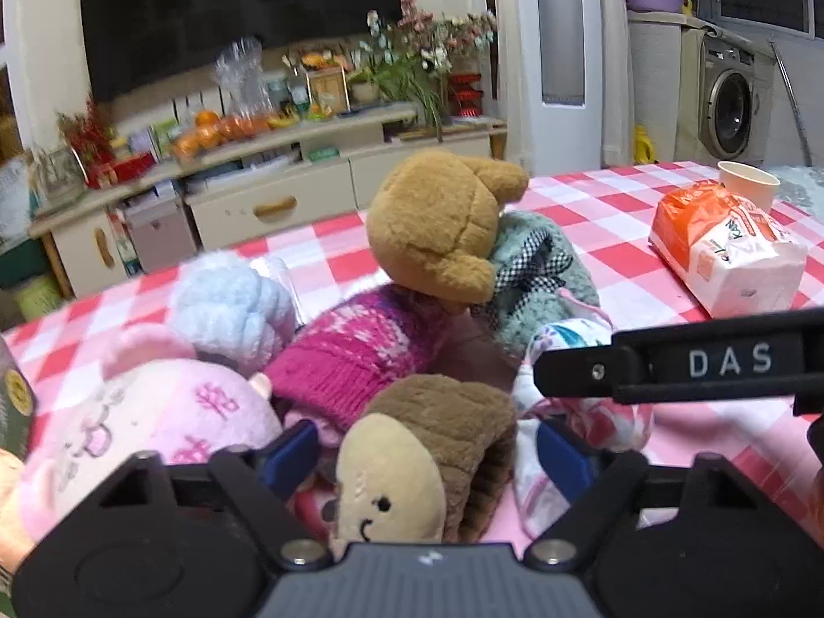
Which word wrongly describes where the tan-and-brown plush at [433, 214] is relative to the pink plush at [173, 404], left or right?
Left.

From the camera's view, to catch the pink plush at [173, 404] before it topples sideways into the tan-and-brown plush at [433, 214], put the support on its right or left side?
Right.

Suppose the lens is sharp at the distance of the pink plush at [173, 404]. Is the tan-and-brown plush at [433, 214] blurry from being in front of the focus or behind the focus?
Behind the focus.

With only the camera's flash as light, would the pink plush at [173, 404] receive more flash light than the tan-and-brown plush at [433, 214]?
Yes.

